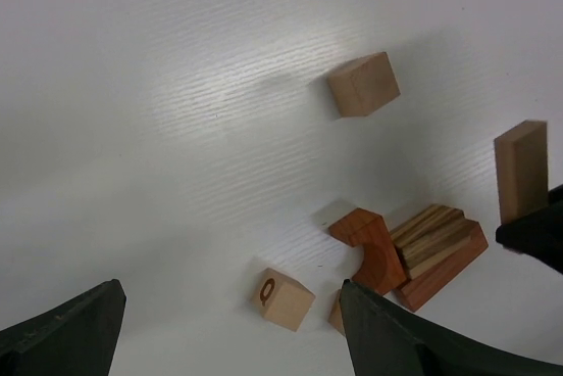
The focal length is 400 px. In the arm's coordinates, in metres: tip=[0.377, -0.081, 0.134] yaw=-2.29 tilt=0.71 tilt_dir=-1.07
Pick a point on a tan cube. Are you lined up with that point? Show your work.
Tan cube: pixel (280, 298)
Going straight down, the gripper lands at: (182, 229)
Offset right in the image ≈ 0.061 m
Offset up in the image ≈ -0.047 m
Image right, in the arm's axes = (cos(yaw), sin(yaw)) = (cos(-2.29), sin(-2.29)) = (-0.659, -0.752)
Image up, in the arm's axes = (-sin(yaw), cos(yaw)) = (0.752, -0.659)
Move = offset right * image right + offset up * image up = 0.061 * (-0.659, -0.752) + (-0.047) * (0.752, -0.659) = (-0.076, -0.015) m
Target = tip + move = (0.377, -0.081) + (-0.076, -0.015) = (0.301, -0.096) m
Length of the move = sqrt((-0.076)^2 + (-0.015)^2) = 0.077 m
Lined up (within 0.02 m)? 0.077 >= 0.02, so no
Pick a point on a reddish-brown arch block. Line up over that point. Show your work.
Reddish-brown arch block: pixel (380, 273)
Going straight down, the gripper lands at: (182, 229)
Offset right in the image ≈ 0.144 m
Offset up in the image ≈ -0.039 m
Image right, in the arm's axes = (cos(yaw), sin(yaw)) = (cos(-2.29), sin(-2.29)) = (-0.659, -0.752)
Image up, in the arm's axes = (-sin(yaw), cos(yaw)) = (0.752, -0.659)
Move = offset right * image right + offset up * image up = 0.144 * (-0.659, -0.752) + (-0.039) * (0.752, -0.659) = (-0.124, -0.083) m
Target = tip + move = (0.377, -0.081) + (-0.124, -0.083) = (0.253, -0.164) m
Length of the move = sqrt((-0.124)^2 + (-0.083)^2) = 0.149 m
Already lined up (within 0.02 m)? 0.149 >= 0.02, so no
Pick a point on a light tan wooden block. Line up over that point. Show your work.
Light tan wooden block: pixel (521, 148)
Going straight down, the gripper lands at: (182, 229)
Offset right in the image ≈ 0.206 m
Offset up in the image ≈ 0.052 m
Image right, in the arm's axes = (cos(yaw), sin(yaw)) = (cos(-2.29), sin(-2.29)) = (-0.659, -0.752)
Image up, in the arm's axes = (-sin(yaw), cos(yaw)) = (0.752, -0.659)
Move = offset right * image right + offset up * image up = 0.206 * (-0.659, -0.752) + 0.052 * (0.752, -0.659) = (-0.097, -0.189) m
Target = tip + move = (0.377, -0.081) + (-0.097, -0.189) = (0.280, -0.270) m
Length of the move = sqrt((-0.097)^2 + (-0.189)^2) = 0.212 m
Already lined up (within 0.02 m)? 0.212 >= 0.02, so no
